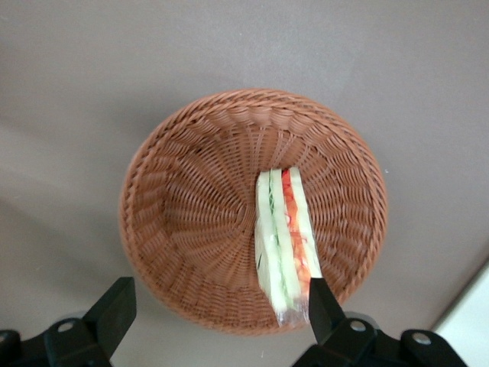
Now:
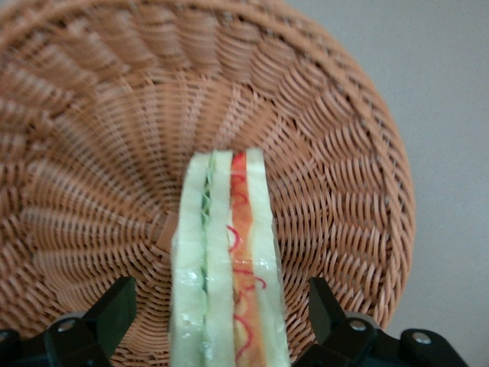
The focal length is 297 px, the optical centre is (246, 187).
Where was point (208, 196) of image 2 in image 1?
[272, 197]
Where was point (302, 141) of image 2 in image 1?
[320, 158]
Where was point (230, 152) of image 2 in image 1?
[280, 170]
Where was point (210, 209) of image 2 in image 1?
[274, 204]
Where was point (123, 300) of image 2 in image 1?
on the gripper
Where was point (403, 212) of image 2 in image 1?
[379, 197]
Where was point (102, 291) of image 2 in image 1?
[212, 253]
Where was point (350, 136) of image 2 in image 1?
[346, 157]
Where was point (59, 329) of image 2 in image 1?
on the gripper
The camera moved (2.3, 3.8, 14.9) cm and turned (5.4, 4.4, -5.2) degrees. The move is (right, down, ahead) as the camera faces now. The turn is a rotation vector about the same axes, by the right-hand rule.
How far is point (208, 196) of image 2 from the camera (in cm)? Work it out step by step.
Same point in image 1: (272, 197)
Lens distortion: small
Corrected for the turn = (272, 197) rotated by (-5.4, -4.4, 5.2) degrees = (247, 226)
Shift in x = 247 - 208 = 39 px
Pixels from centre = 247 - 246 = 1 px
Depth = (focal length * move right - pixels from centre * move ahead) / shift = (297 * 2.3 - 1 * 14.9) / 39 = (683.1 - 14.9) / 39 = 668.2 / 39 = 17.1 cm
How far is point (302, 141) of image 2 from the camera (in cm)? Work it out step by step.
Same point in image 1: (320, 158)
Lens distortion: small
Corrected for the turn = (320, 158) rotated by (-5.4, -4.4, 5.2) degrees = (297, 192)
Shift in y = 192 - 141 = 51 px
Pixels from centre = 192 - 187 = 5 px
Depth = (focal length * move down - pixels from centre * move ahead) / shift = (297 * 3.8 - 5 * 14.9) / 51 = (1128.6 - 74.5) / 51 = 1054.1 / 51 = 20.7 cm
